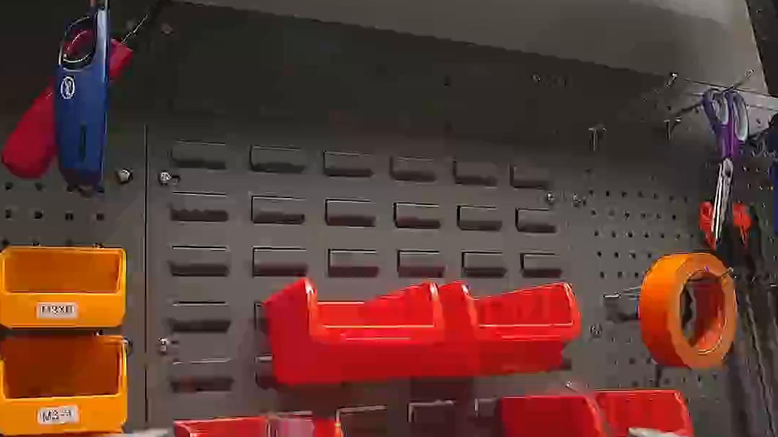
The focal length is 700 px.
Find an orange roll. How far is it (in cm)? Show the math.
Position in the image: (665, 325)
Edge pixels: (688, 253), (688, 368)
Apparent size = 368 - 253 = 115 px
Real size ≈ 11.3 cm
Depth = focal length × real size / apparent size = 700 × 11.3 / 115 = 68.8 cm
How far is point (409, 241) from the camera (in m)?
0.713
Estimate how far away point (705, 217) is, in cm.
86.7
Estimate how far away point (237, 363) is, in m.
0.619
